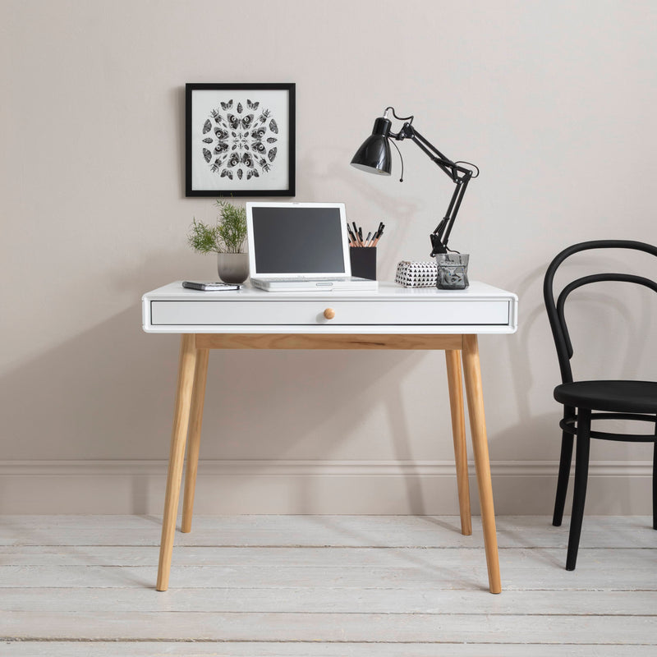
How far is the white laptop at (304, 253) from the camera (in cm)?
201.0
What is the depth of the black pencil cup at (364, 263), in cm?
207.2
